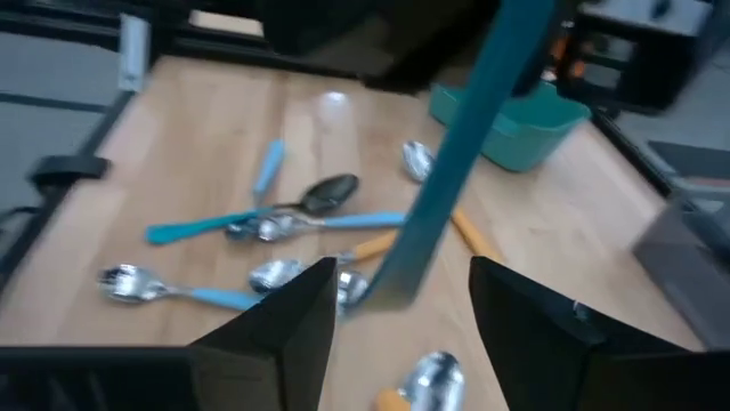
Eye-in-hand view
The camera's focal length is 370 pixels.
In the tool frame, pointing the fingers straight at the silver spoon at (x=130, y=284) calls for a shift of 188 mm left and 95 mm down.
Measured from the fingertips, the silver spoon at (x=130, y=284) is 252 mm away.
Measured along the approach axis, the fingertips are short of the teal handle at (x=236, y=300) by 145 mm.
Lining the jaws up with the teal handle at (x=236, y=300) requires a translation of 112 mm left and 112 mm down.
